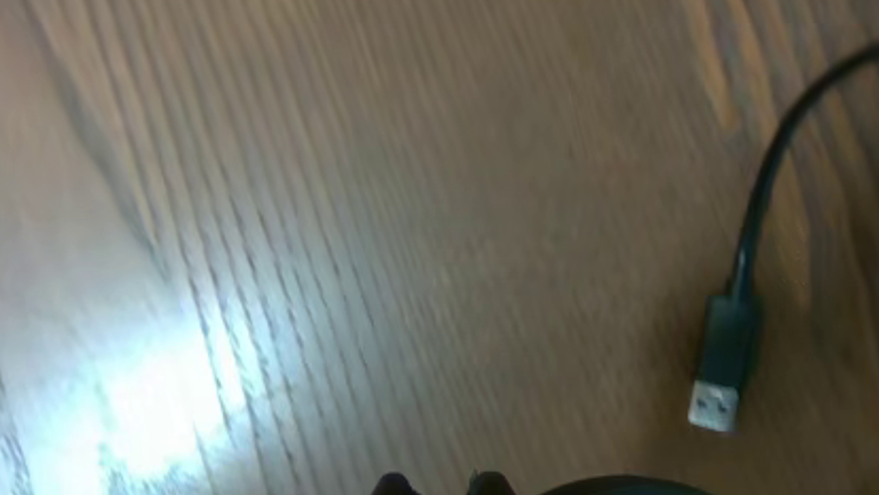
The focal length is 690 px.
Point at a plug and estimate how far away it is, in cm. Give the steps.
Location: (733, 311)
Edges: (713, 430), (737, 299)
Size in the image = sqrt((737 - 713)^2 + (430 - 299)^2) = 133 px
Physical size ≈ 4.0 cm
Distance = focal length * physical size / size in the image = 690 * 4.0 / 133 = 20.8 cm
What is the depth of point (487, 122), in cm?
21.8
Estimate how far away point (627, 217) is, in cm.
21.4
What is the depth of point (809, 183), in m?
0.210
